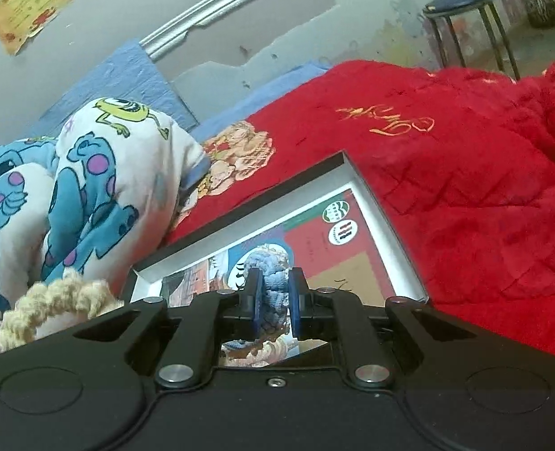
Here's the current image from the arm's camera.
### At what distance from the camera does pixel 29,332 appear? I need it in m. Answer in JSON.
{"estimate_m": 0.106}

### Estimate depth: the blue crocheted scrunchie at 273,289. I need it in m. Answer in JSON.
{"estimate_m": 0.135}

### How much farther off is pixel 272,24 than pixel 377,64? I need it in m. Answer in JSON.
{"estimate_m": 0.423}

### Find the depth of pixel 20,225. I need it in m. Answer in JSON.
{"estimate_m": 0.398}

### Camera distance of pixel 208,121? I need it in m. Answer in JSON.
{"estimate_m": 0.968}

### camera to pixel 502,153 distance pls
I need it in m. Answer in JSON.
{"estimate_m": 0.237}

